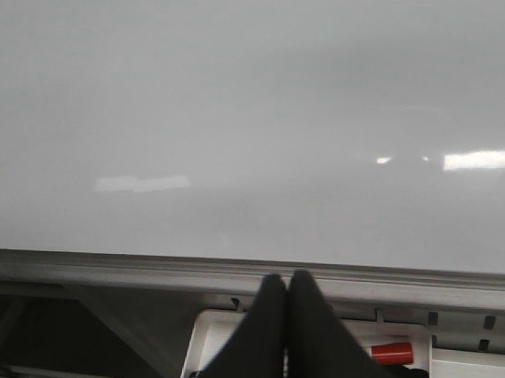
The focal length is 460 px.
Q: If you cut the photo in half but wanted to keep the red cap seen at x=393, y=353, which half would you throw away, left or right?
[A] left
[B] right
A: [A]
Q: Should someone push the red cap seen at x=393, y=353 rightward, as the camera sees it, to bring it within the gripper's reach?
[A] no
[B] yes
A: [A]
